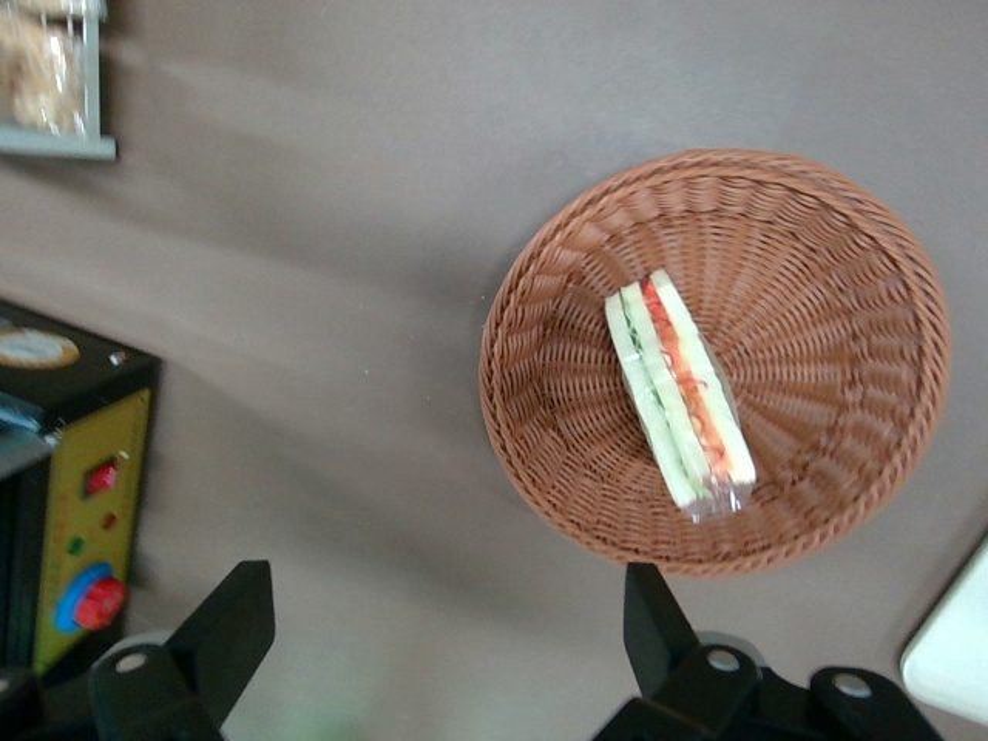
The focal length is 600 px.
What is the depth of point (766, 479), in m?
0.448
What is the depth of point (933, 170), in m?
0.384
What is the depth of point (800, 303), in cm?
40.5
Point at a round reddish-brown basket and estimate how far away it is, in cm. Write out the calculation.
Pixel: (863, 309)
Opposite edges: (480, 363), (948, 363)
Size in the image = 948 - 480 = 468 px
True size ≈ 29.1 cm
Depth = focal length × true size / size in the image = 600 × 29.1 / 468 = 37.3 cm
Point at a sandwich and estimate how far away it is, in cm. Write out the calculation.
Pixel: (678, 394)
Opposite edges: (637, 283), (725, 514)
Size in the image = √((725 - 637)² + (514 - 283)²) = 247 px
True size ≈ 15.6 cm
Depth = focal length × true size / size in the image = 600 × 15.6 / 247 = 37.9 cm
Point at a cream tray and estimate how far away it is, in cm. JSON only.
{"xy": [950, 656], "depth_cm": 48.4}
